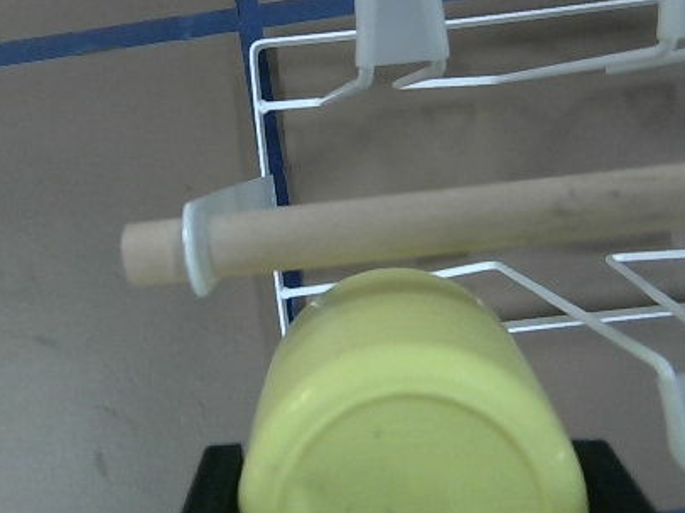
distance from fingertips to the wooden rod near (618, 205)?
Options: 3 cm | 2 cm | 1 cm | 7 cm
=> 7 cm
Quick sanity check: is the yellow cup near (412, 471) closer than 6.2 cm to the end effector tips?
Options: No | Yes
=> Yes
